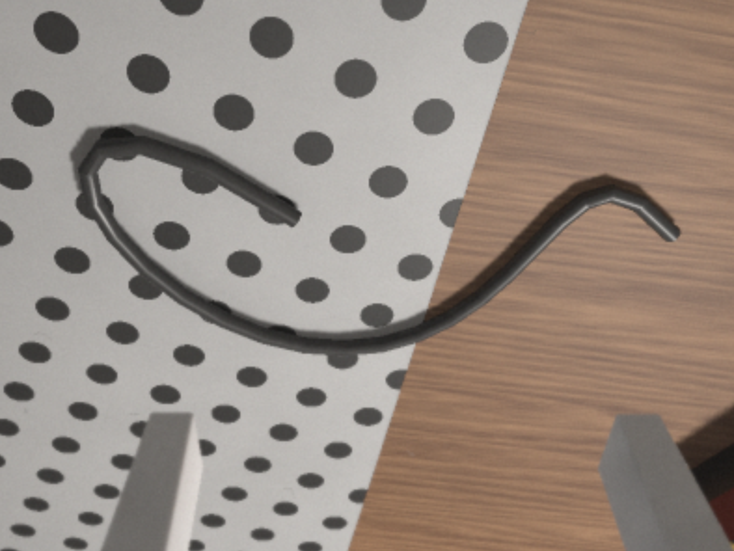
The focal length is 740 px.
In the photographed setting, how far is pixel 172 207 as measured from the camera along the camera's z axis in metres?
0.21

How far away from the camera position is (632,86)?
192 millimetres

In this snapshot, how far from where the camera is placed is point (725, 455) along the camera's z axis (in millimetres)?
296

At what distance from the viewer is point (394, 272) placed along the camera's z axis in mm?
232

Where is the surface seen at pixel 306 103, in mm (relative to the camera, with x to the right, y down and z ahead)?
(-16, -46, 191)

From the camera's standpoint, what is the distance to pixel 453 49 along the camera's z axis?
18.3 cm

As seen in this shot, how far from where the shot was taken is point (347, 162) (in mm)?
204

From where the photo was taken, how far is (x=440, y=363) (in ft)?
0.86

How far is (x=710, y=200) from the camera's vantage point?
21.7 centimetres

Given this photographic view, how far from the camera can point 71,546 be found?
1.108 feet
